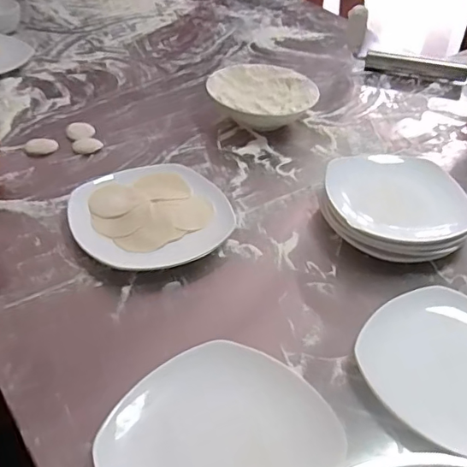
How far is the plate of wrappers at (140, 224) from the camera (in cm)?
64.5
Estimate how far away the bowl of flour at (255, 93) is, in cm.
85.9
